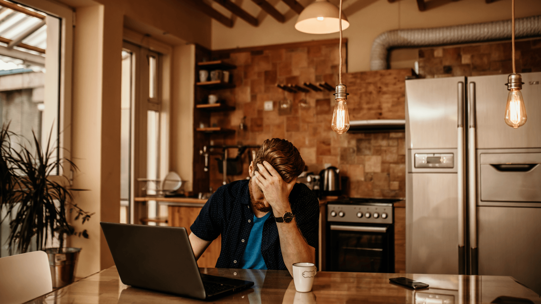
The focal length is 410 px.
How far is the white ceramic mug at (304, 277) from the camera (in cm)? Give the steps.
Edges: (305, 262), (305, 292)
Physical span across the line of sight ≈ 8.9 cm
Span in the image = 292 - 262 = 30 px
Distance from the camera = focal length · physical span / span in the image = 410 · 8.9 / 30 = 121.6 cm
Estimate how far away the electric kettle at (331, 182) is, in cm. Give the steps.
Edges: (330, 166), (330, 195)
Physical span across the line of sight ≈ 27.0 cm
Span in the image = 195 - 166 = 29 px
Distance from the camera = focal length · physical span / span in the image = 410 · 27.0 / 29 = 381.7 cm
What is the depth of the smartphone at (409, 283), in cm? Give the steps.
Edges: (392, 278), (425, 288)
Physical span across the line of sight ≈ 11.1 cm
Span in the image = √((425 - 392)² + (288 - 278)²) = 34 px
Distance from the camera = focal length · physical span / span in the image = 410 · 11.1 / 34 = 133.9 cm
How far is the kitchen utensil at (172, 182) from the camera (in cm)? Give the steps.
Edges: (163, 182), (182, 182)
Physical span across the line of sight ≈ 19.4 cm
Span in the image = 182 - 163 = 19 px
Distance from the camera = focal length · physical span / span in the image = 410 · 19.4 / 19 = 418.6 cm
